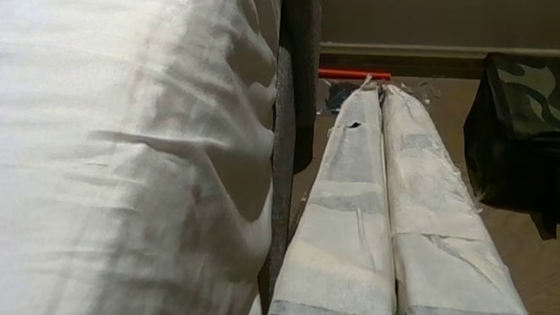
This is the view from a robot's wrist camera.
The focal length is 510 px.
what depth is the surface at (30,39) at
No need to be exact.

27 centimetres.

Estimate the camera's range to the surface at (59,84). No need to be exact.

25 centimetres.

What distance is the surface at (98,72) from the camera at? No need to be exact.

26 centimetres.

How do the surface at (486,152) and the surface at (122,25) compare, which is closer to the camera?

The surface at (122,25).

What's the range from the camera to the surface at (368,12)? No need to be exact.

94 centimetres.

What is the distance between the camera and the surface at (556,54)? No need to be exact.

96 centimetres.

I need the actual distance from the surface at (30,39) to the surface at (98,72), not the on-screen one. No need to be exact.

4 centimetres.

